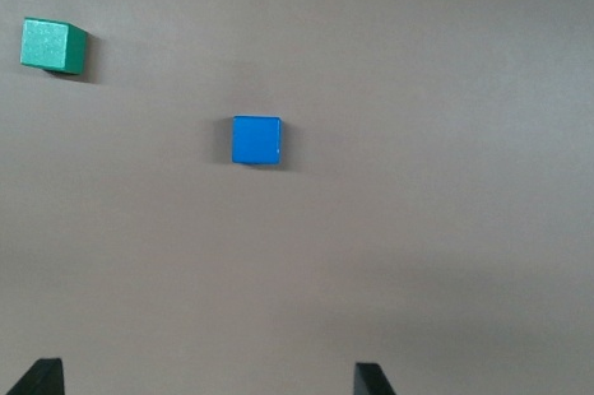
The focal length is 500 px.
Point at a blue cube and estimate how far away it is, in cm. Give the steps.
Location: (255, 140)
Opposite edges: (256, 165), (257, 116)
Size in pixels = √((257 - 256)² + (165 - 116)²) = 49 px
Physical size ≈ 5.1 cm
Depth = focal length × physical size / size in pixels = 500 × 5.1 / 49 = 52.0 cm
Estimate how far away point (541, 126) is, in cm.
55.8
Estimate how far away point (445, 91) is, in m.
0.556
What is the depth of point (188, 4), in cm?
55.3
